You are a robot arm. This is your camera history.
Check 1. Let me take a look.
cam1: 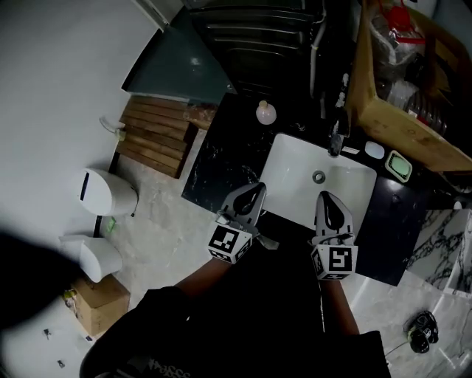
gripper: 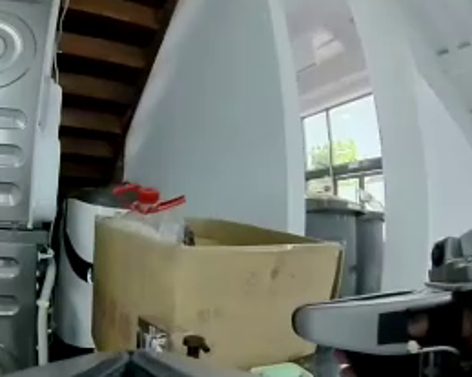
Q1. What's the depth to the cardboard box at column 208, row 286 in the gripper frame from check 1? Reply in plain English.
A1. I'd estimate 48.6 cm.

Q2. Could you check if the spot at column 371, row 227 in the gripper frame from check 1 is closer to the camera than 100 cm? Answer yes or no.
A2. no

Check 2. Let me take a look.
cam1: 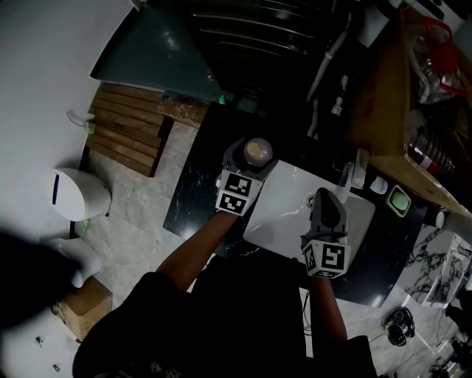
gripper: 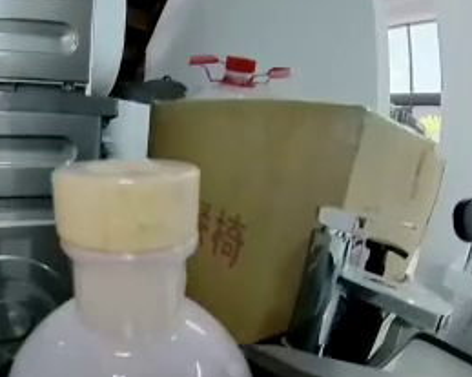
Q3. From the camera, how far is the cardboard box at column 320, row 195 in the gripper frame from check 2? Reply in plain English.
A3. 37.7 cm or so.

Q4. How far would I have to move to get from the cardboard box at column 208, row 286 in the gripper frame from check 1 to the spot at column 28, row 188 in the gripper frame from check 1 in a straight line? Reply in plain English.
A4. Around 46.6 cm, point to point.

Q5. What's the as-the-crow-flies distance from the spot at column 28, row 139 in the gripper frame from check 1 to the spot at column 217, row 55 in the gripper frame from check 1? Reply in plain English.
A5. Looks like 110.2 cm.

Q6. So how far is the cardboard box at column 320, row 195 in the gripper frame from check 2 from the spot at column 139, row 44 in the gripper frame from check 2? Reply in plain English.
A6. Straight line: 202.5 cm.

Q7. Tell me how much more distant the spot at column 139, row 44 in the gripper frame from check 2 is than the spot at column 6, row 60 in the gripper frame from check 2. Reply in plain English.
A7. My estimate is 160.1 cm.

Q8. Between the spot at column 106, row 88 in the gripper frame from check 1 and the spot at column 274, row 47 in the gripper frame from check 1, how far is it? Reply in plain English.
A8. ~123.6 cm

